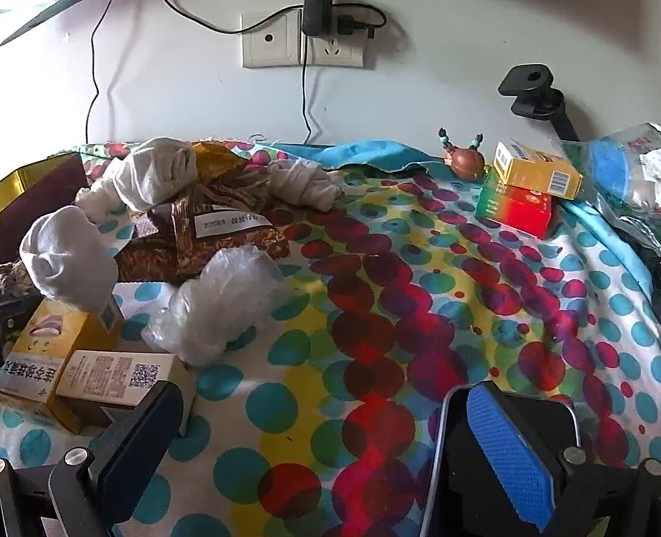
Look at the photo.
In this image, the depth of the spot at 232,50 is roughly 15.5 in.
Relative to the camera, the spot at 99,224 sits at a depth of 11.2 in.
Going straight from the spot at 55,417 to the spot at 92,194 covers 10.0 in.
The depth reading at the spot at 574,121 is 14.6 in.
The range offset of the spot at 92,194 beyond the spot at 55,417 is 6.8 in.
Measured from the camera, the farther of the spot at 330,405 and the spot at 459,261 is the spot at 459,261.
